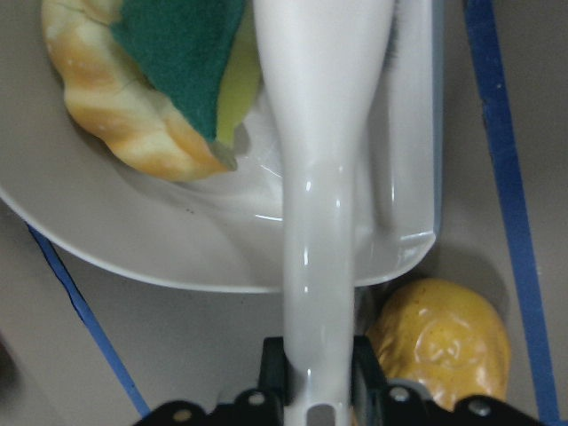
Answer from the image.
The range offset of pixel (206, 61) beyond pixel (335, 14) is 4.5 cm.
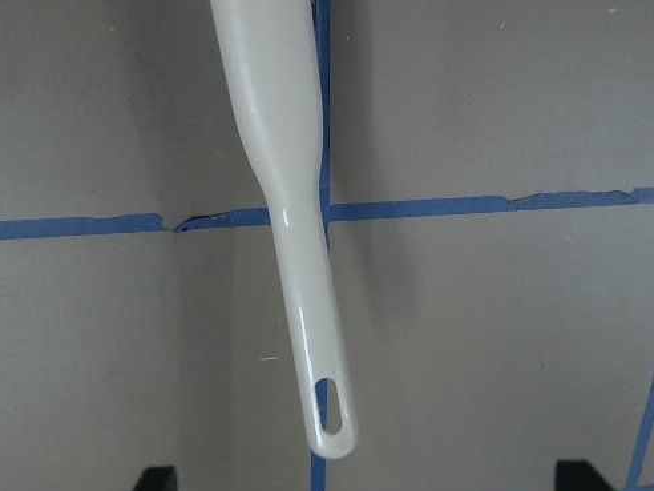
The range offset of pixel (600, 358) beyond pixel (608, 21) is 8.7 cm.
